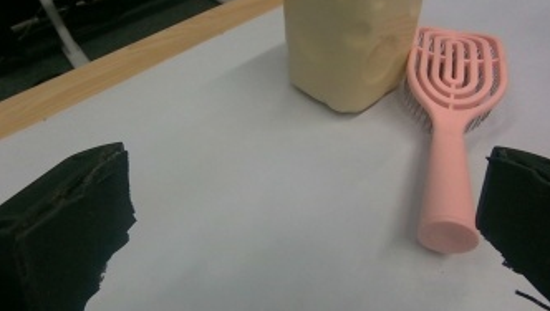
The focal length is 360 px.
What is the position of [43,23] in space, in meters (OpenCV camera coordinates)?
(-1.070, -0.609, 1.621)

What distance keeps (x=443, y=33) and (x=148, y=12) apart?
5.926ft

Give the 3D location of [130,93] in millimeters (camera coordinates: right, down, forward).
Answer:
(-140, -60, 342)

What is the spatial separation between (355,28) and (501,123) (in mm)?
147

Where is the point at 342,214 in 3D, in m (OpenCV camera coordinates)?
(0.044, 0.039, 0.239)

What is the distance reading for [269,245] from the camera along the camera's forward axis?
0.228 meters

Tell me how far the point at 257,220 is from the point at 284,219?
18 mm

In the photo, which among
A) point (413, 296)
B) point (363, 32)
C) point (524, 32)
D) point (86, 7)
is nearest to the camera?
point (413, 296)

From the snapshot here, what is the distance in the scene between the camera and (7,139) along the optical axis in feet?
1.019

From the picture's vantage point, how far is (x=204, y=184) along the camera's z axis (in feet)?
0.862

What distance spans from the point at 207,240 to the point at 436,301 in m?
0.138

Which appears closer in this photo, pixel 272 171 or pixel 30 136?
pixel 272 171

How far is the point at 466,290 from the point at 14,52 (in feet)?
5.743

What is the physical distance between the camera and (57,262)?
6.3cm

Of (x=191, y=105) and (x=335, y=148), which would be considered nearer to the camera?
(x=335, y=148)

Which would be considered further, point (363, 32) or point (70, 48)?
point (70, 48)

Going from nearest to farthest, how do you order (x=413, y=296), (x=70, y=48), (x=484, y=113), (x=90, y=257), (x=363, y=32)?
(x=90, y=257), (x=413, y=296), (x=363, y=32), (x=484, y=113), (x=70, y=48)

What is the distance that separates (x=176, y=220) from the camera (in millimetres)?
244

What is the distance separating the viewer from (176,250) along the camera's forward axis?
0.753 feet

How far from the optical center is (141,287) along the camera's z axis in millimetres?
215

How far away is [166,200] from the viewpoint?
256 millimetres

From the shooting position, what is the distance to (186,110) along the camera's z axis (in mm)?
319

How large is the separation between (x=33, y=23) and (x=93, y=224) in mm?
1932
